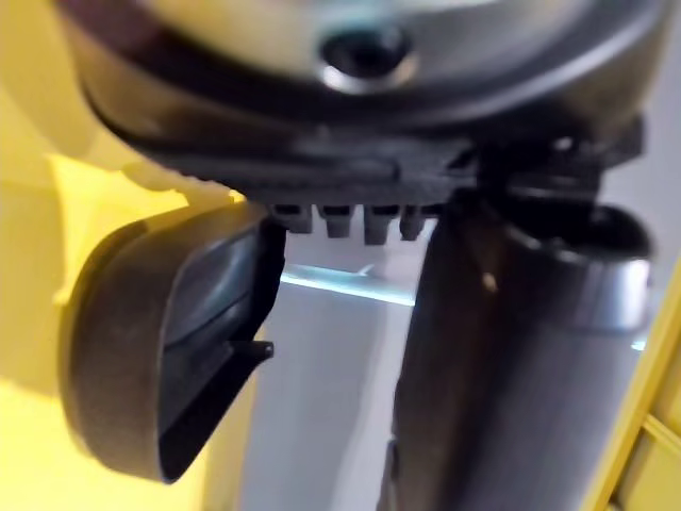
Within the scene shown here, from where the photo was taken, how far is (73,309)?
11.7 cm

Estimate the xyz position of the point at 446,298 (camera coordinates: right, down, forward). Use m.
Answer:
(0.019, 0.005, 0.065)

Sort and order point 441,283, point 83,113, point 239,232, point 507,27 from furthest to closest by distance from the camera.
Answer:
point 239,232
point 83,113
point 441,283
point 507,27

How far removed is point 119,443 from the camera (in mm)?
125

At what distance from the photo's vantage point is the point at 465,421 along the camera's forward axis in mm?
60

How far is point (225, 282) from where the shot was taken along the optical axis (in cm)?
19.7

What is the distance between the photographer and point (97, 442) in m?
0.125

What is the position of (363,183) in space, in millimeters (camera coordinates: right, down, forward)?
(2, -19, 67)

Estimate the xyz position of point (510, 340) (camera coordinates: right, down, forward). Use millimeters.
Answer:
(26, 11, 52)

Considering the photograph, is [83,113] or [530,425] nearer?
[530,425]

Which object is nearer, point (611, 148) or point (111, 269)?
point (611, 148)

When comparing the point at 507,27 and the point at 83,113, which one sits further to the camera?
the point at 83,113

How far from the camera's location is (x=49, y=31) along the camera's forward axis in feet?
0.293

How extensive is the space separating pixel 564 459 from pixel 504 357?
0.022 metres

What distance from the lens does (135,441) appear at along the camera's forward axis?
0.124 metres

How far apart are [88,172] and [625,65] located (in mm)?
151

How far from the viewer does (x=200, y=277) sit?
176mm

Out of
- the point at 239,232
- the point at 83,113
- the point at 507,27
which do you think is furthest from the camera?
the point at 239,232

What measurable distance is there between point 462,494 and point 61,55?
0.160 m

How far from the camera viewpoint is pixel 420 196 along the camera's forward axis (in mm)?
79

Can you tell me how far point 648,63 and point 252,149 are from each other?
0.061m

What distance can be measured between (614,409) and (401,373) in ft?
0.145

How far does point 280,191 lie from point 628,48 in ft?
0.215
